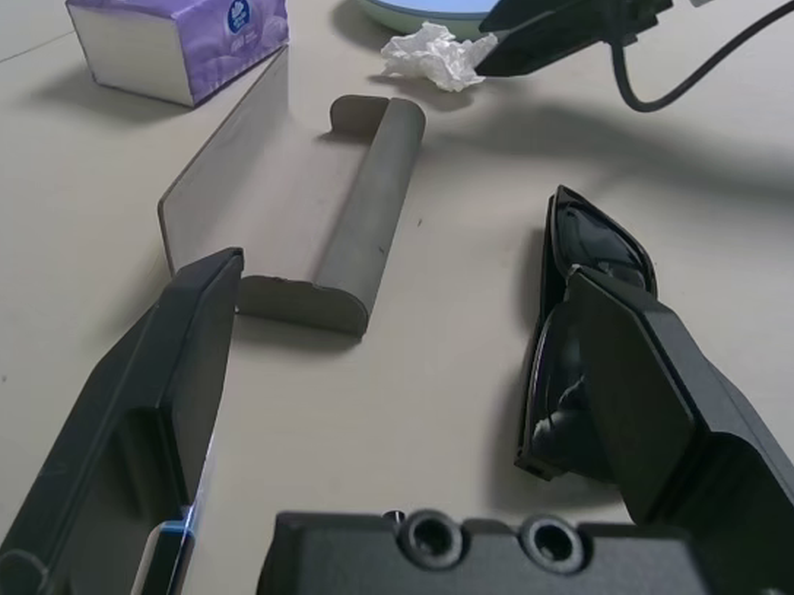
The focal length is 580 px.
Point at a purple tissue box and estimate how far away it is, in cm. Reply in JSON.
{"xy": [209, 18], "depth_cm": 37.1}
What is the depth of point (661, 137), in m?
0.35
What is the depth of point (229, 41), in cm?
39.6
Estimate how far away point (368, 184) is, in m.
0.28
